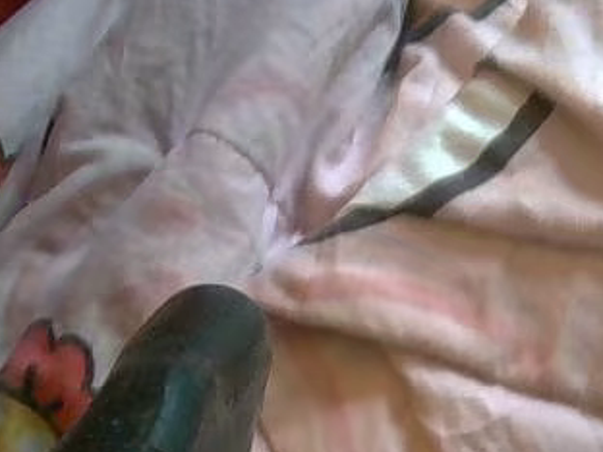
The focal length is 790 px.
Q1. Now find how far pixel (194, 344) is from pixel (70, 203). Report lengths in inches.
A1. 10.7 inches

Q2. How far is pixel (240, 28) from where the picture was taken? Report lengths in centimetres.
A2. 36.1 centimetres

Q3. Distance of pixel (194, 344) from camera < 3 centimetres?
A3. no

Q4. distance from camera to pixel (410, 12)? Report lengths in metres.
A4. 0.392 metres

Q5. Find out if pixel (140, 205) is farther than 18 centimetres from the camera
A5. yes

